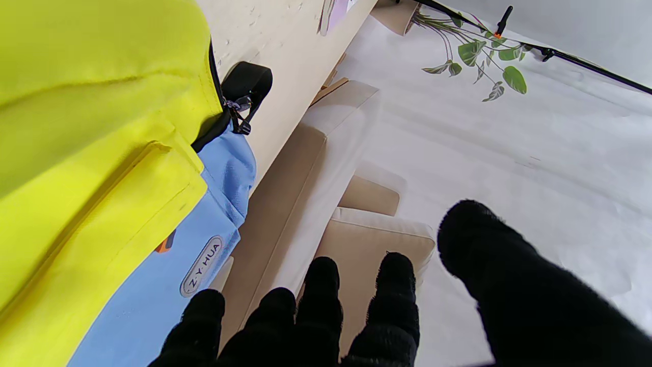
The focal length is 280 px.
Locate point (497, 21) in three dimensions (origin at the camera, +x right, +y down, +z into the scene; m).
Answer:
(0.634, -0.554, 0.947)

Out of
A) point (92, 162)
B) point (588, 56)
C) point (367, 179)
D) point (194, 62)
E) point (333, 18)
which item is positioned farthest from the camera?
point (588, 56)

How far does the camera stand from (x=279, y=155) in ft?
2.196

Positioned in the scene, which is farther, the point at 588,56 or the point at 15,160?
the point at 588,56

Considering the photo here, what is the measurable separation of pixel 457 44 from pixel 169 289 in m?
1.100

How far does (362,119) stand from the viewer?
0.765 m

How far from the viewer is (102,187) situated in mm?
158

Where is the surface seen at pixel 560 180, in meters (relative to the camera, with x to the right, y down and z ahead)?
(0.609, -0.005, 0.679)

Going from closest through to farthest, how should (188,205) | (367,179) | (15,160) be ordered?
(15,160) < (188,205) < (367,179)

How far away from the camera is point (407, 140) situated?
733mm

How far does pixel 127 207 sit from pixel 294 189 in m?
0.466

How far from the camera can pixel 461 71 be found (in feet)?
2.958

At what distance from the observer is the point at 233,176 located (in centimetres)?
28.7

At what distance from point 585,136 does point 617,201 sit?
208 mm

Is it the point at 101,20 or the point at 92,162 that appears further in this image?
the point at 92,162

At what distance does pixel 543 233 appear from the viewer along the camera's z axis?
0.604m

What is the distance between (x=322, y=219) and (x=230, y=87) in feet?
1.266

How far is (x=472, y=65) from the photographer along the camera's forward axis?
0.913 m

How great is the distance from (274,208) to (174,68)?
0.534 meters

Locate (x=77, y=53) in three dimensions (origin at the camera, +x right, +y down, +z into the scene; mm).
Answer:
(-52, -28, 60)

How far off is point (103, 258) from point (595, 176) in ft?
3.245

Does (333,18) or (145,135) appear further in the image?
(333,18)

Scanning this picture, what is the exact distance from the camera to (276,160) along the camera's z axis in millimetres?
662
